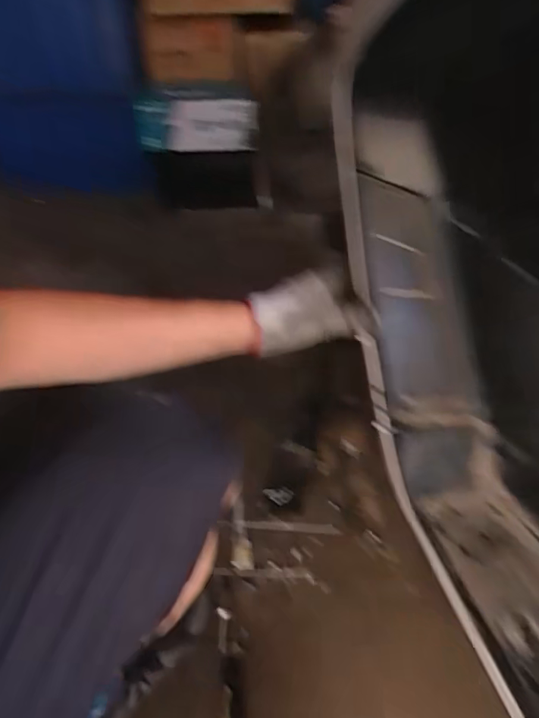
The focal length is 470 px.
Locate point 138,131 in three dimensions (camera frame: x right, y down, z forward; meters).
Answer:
(-0.376, -0.657, 1.347)

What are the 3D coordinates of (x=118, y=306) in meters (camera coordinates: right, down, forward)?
(-0.137, -0.048, 0.426)

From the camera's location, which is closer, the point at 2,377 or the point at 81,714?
the point at 81,714

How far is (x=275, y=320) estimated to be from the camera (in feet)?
1.55

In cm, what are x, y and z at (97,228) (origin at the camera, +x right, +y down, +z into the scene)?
(-63.7, -48.5, 173.6)

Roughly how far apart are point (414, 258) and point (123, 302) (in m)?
0.28

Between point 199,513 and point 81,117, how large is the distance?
4.923 ft

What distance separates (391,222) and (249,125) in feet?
3.13

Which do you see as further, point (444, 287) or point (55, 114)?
point (55, 114)

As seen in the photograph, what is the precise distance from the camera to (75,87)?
4.584 ft

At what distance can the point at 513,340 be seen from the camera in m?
0.43

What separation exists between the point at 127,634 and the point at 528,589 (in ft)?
1.08

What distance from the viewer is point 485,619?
38.3 cm

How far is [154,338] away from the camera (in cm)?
44.3

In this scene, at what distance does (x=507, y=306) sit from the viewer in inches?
16.69

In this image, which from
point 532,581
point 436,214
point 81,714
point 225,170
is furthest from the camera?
point 225,170

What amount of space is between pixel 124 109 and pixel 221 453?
4.530 ft

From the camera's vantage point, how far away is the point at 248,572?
0.70 m

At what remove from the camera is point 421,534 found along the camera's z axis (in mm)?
440

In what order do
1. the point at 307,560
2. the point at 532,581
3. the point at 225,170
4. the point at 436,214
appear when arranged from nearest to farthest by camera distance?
the point at 532,581 → the point at 436,214 → the point at 307,560 → the point at 225,170

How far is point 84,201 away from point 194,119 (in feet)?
2.06

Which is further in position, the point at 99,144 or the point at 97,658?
the point at 99,144

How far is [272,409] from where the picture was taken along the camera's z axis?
35.58 inches
